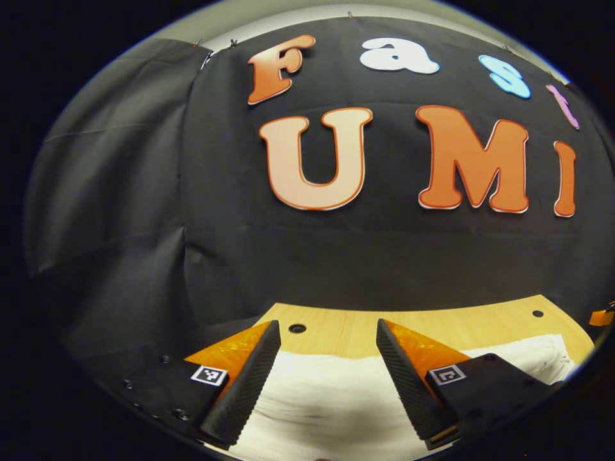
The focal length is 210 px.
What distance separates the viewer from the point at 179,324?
620mm

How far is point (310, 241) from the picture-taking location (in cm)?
63.6

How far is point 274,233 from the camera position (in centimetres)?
66.8

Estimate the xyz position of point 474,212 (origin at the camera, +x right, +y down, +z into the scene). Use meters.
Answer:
(0.465, -0.063, 0.434)

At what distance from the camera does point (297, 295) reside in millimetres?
704

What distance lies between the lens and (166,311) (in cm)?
58.6

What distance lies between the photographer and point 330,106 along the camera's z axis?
495 mm

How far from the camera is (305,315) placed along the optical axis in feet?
2.30

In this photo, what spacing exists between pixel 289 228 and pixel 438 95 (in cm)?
66.0

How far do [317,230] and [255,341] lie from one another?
51.6cm

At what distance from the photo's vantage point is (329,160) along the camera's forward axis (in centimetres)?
54.7

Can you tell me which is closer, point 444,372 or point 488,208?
point 444,372

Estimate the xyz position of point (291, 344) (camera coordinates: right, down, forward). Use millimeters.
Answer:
(-58, 390, 529)

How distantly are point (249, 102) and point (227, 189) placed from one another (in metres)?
0.37

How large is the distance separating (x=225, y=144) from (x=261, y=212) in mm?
312

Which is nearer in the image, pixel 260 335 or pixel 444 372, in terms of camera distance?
pixel 444 372

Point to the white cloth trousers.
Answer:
(328, 410)

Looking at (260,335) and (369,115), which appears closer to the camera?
(260,335)

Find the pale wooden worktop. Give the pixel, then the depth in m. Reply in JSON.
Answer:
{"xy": [462, 324], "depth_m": 0.487}
